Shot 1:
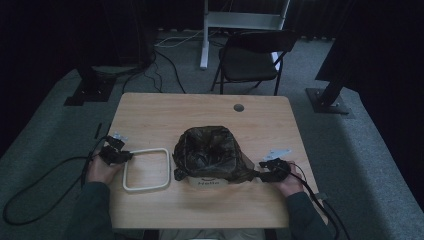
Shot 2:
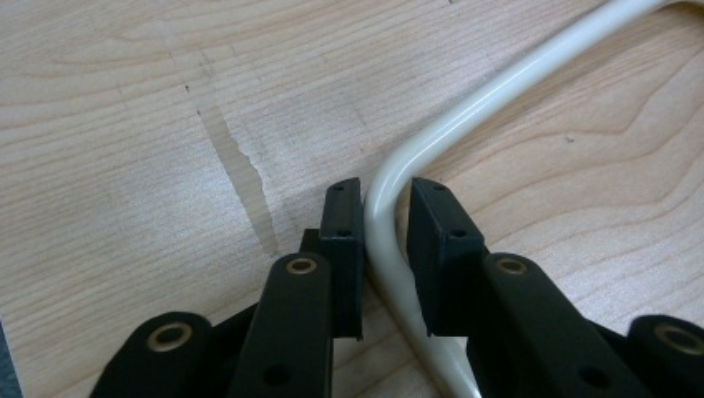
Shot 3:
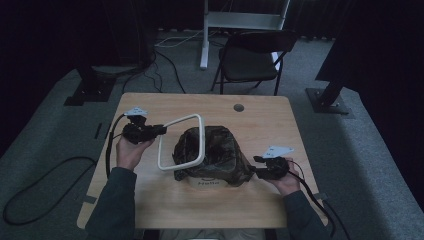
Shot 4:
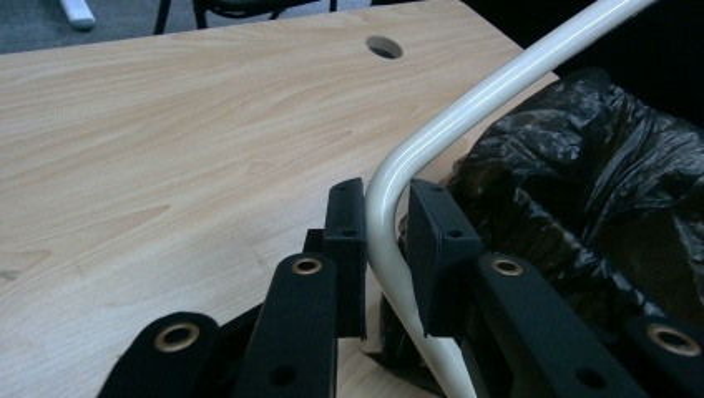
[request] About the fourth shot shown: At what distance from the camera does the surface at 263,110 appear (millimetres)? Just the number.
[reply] 337
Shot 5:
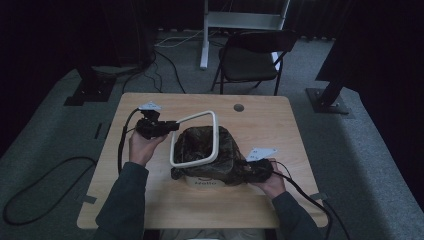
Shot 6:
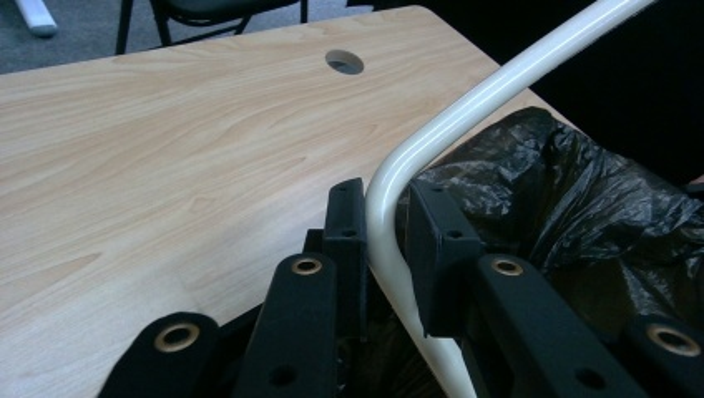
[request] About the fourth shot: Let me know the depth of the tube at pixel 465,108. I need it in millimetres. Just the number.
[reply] 100
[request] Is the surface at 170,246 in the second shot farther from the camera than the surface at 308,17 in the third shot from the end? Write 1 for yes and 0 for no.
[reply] 0
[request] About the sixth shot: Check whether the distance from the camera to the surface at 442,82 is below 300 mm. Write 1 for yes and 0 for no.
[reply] 0
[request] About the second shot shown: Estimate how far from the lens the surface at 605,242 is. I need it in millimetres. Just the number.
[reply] 112
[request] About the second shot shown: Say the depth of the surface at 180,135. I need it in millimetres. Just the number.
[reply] 119
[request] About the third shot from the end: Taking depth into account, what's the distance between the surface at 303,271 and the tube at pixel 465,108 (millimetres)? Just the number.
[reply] 64
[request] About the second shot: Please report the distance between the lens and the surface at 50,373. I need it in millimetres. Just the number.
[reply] 103
